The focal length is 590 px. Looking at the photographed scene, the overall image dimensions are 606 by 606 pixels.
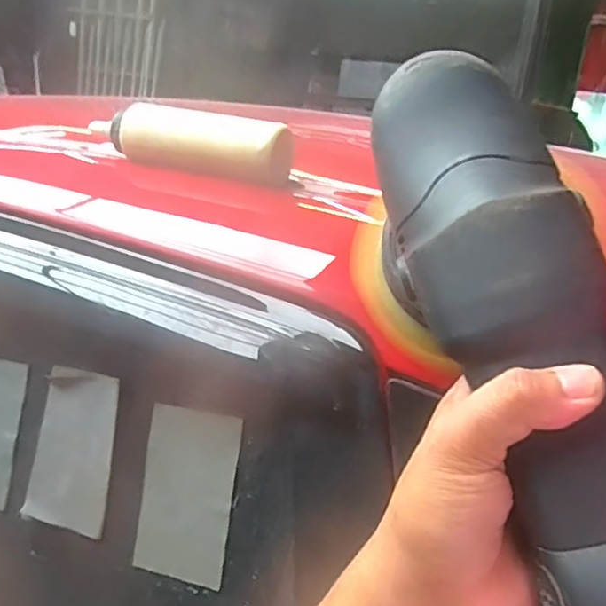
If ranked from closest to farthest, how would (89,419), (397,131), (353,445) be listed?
1. (397,131)
2. (353,445)
3. (89,419)

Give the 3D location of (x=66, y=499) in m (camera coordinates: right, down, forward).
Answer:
(-0.180, 0.150, 0.444)

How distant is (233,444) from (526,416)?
0.234 metres

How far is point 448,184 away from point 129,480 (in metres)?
0.309

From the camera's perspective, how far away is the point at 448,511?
0.228m

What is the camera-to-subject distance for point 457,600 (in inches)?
9.49

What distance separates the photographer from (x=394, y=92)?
295 millimetres

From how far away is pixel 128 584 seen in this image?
425mm

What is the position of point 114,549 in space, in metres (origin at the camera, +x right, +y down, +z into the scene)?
(-0.139, 0.182, 0.428)

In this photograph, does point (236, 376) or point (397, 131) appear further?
point (236, 376)

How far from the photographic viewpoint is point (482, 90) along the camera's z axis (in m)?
0.282

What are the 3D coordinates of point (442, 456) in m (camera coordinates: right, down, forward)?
(0.054, 0.060, 0.231)

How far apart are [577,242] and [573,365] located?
4.9cm

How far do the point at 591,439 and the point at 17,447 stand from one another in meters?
0.419

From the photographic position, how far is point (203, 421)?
41.3 cm

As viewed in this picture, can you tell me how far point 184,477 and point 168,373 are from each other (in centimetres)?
7.4

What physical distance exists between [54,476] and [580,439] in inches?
14.94

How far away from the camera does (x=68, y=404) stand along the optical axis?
45.1 centimetres

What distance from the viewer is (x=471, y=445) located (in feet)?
0.742

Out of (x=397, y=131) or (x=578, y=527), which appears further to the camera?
(x=397, y=131)

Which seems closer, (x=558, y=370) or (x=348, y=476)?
(x=558, y=370)

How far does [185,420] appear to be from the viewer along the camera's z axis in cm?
41.7

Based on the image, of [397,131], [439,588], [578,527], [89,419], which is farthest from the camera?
[89,419]
